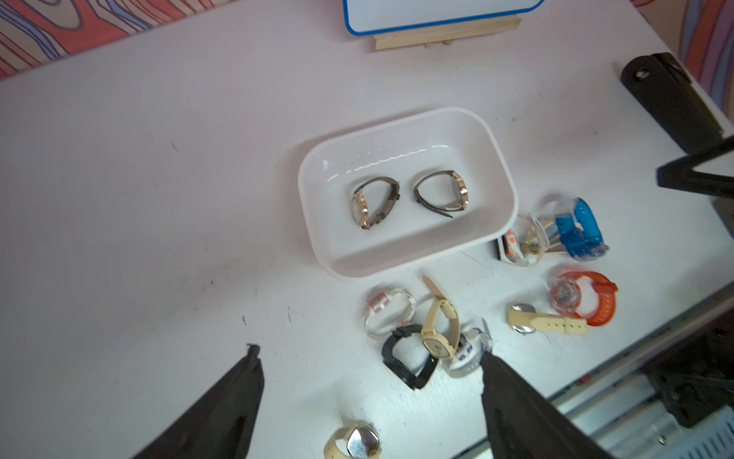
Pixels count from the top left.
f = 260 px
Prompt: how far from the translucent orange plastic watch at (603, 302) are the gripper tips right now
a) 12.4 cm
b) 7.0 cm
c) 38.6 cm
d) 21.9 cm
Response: c

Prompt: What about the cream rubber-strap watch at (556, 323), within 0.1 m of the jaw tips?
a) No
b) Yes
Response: a

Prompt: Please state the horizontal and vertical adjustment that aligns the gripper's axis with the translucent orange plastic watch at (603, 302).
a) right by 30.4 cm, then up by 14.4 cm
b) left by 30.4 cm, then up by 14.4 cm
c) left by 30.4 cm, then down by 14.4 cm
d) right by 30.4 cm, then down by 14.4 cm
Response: d

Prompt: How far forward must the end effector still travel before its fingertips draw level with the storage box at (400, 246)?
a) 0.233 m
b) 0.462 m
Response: a

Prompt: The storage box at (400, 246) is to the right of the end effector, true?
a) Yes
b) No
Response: a

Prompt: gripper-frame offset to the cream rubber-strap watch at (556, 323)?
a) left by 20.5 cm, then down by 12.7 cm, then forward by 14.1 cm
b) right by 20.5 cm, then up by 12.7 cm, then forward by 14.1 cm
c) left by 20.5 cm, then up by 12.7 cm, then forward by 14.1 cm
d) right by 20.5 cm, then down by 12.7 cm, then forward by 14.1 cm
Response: d

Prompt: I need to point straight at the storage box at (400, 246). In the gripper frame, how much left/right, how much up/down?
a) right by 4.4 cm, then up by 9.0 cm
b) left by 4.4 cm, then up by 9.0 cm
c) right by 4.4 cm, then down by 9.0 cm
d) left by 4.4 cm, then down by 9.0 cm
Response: c

